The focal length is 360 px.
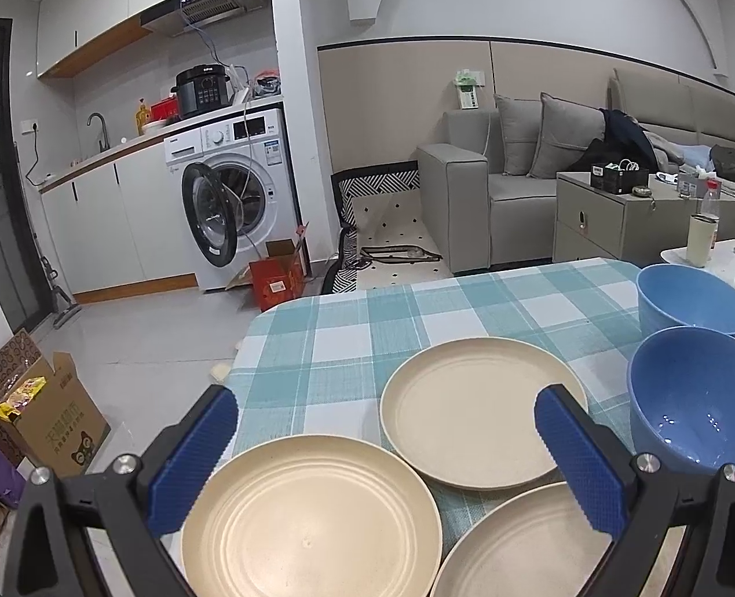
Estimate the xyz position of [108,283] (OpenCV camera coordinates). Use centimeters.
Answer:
(-169.0, -7.7, 186.6)

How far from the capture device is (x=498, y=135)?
1.782 meters

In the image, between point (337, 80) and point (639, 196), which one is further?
point (337, 80)

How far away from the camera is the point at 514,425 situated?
0.304 m

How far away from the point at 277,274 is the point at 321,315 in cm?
95.7

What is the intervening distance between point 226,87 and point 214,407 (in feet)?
6.438

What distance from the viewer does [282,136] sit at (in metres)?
1.463

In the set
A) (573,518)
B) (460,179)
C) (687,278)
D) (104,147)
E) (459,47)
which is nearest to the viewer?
(573,518)

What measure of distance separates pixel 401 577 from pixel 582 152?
1919mm

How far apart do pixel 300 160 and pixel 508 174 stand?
1.113 meters

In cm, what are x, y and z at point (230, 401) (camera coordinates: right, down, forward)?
(-4.4, 3.3, 10.4)

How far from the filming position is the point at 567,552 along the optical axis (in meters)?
0.175

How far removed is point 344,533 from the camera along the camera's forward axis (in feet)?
0.756

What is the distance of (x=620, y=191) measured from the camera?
80.8 cm

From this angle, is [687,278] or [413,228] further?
[413,228]

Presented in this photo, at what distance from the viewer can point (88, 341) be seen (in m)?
1.488

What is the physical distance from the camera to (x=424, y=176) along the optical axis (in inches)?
73.07

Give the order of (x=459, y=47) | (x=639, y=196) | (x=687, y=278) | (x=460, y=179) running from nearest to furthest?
(x=687, y=278)
(x=639, y=196)
(x=460, y=179)
(x=459, y=47)

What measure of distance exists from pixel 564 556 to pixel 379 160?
211.9 cm

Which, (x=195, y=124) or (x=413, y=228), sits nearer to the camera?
(x=195, y=124)

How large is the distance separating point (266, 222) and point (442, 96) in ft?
4.118

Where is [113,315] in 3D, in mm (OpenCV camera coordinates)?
(-1513, 116, 1724)

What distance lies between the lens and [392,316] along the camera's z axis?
51.3 cm
